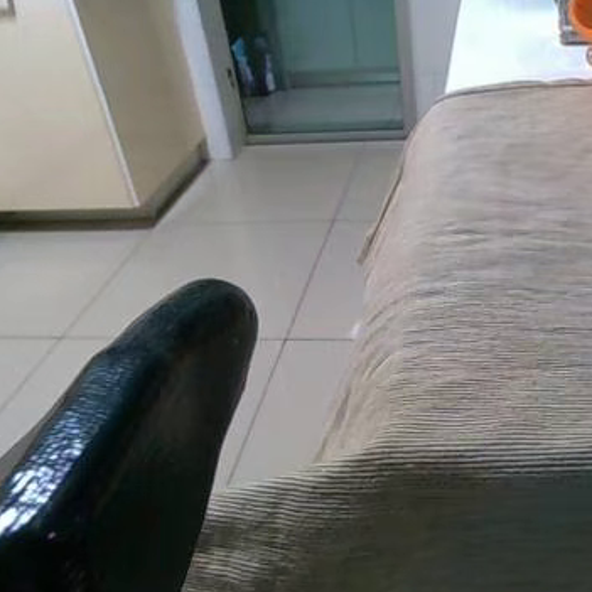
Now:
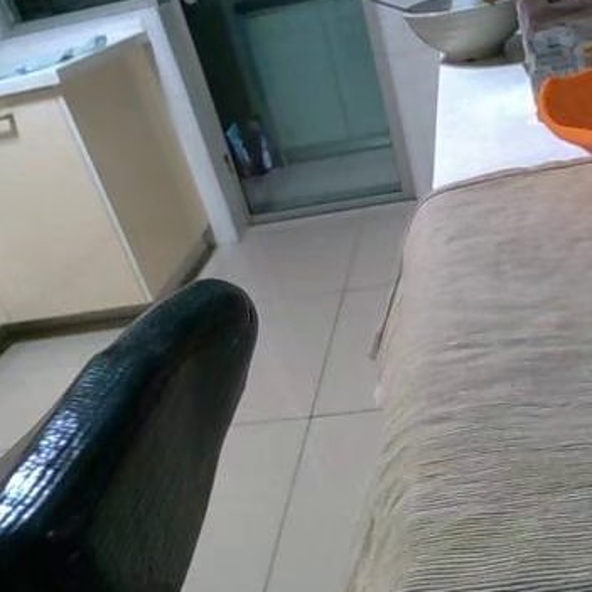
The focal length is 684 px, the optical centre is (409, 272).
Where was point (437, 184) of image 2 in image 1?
[450, 89]
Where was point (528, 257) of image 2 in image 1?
[537, 160]
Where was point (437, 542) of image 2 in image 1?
[417, 400]
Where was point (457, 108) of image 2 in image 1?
[478, 25]
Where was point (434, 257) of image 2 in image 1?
[439, 152]
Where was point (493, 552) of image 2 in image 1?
[474, 414]
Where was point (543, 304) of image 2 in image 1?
[549, 203]
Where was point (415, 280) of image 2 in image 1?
[417, 173]
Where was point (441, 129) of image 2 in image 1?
[458, 41]
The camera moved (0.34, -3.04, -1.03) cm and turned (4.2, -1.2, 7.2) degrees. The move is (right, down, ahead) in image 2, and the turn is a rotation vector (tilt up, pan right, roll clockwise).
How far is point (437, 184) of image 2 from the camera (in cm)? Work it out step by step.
Same point in image 1: (450, 89)
Lens distortion: small
Without the rotation = (450, 89) rotated by (-4.2, 1.2, -7.2) degrees = (444, 137)
Shift in y = 137 - 184 = -47 px
Pixels from centre = 137 - 272 = -135 px
Depth = (focal length * move down - pixels from centre * move ahead) / shift = (684 * (-3.04) - (-135) * (-1.03)) / (-47) = (-2079.36 - 139.05) / (-47) = -2218.41 / (-47) = 47.2 cm
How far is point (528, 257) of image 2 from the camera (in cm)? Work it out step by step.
Same point in image 1: (537, 160)
Lens distortion: small
Without the rotation = (537, 160) rotated by (-4.2, 1.2, -7.2) degrees = (539, 195)
Shift in y = 195 - 257 = -62 px
Pixels from centre = 195 - 272 = -77 px
Depth = (focal length * move down - pixels from centre * move ahead) / shift = (684 * (-3.04) - (-77) * (-1.03)) / (-62) = (-2079.36 - 79.31) / (-62) = -2158.67 / (-62) = 34.8 cm
